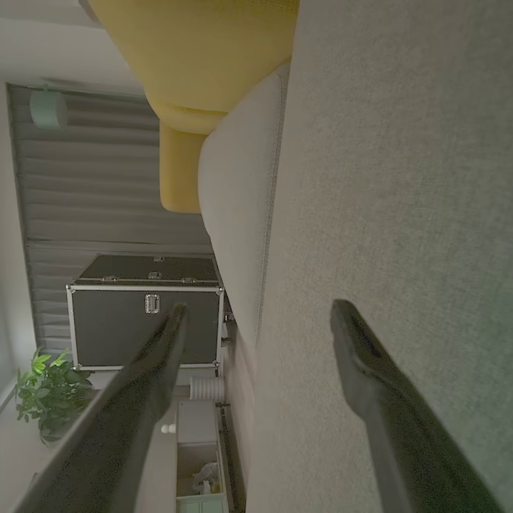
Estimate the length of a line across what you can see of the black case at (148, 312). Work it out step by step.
Physical size: about 115.0 cm
Opposite edges: (68, 312), (222, 312)
Apparent size = 222 - 68 = 154 px
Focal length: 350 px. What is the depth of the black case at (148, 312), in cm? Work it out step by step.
Distance = focal length * physical size / apparent size = 350 * 115.0 / 154 = 261.4 cm
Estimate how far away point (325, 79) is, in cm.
25.0
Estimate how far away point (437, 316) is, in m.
0.139
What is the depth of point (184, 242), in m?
3.718
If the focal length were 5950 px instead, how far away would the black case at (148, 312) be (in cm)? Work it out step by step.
Distance = focal length * physical size / apparent size = 5950 * 115.0 / 154 = 4443.2 cm
